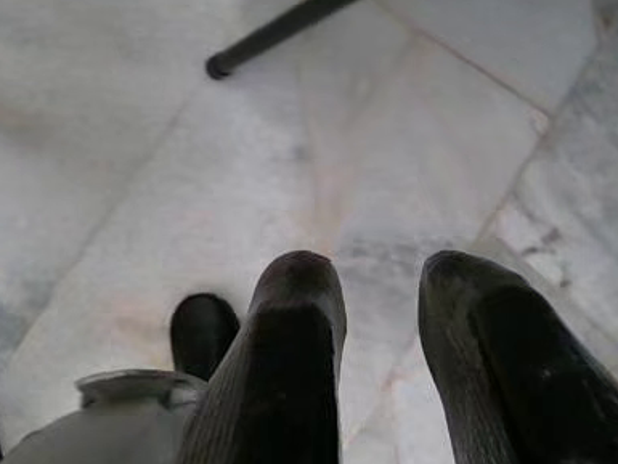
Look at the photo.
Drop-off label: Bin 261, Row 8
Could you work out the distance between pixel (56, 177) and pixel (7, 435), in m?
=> Approx. 0.261 m.
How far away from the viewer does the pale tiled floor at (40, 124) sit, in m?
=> Approx. 0.646 m.
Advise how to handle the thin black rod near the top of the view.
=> Grip its shaft gently; don't yank it
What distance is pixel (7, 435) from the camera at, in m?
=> Approx. 0.642 m.
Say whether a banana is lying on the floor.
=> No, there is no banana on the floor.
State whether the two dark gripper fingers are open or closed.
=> Open, with a gap between
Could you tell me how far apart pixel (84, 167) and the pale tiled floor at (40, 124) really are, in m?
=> Approx. 0.061 m.
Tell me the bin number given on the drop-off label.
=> The bin number on the label is 261.
